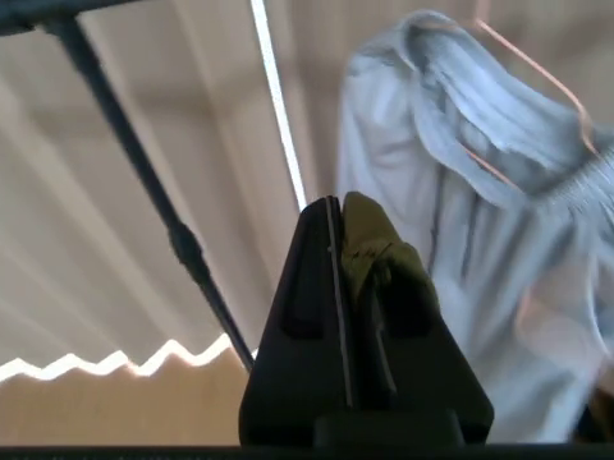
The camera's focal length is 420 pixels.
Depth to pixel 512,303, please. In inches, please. 16.9
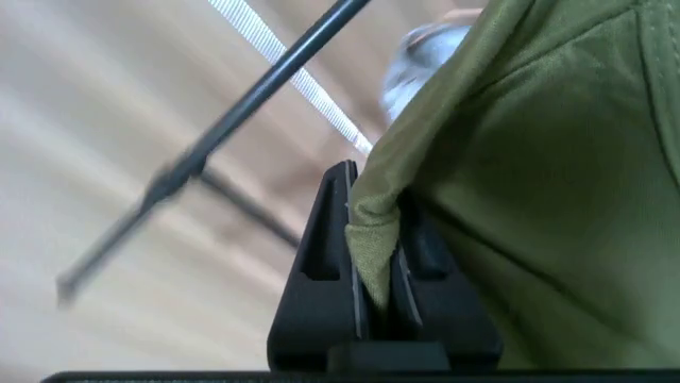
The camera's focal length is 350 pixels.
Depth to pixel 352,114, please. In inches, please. 26.7
